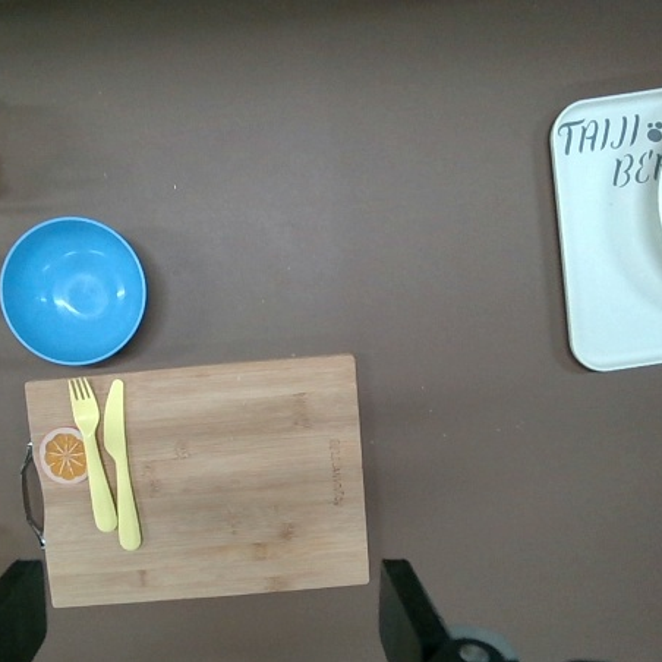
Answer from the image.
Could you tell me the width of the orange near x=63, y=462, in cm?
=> Something like 4.8 cm.
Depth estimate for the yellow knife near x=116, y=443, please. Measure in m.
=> 0.563 m from the camera.
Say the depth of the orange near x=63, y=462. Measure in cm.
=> Roughly 56.5 cm.
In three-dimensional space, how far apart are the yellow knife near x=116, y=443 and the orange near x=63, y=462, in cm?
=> I'd say 5.7 cm.
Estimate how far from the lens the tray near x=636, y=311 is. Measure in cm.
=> 56.7 cm.
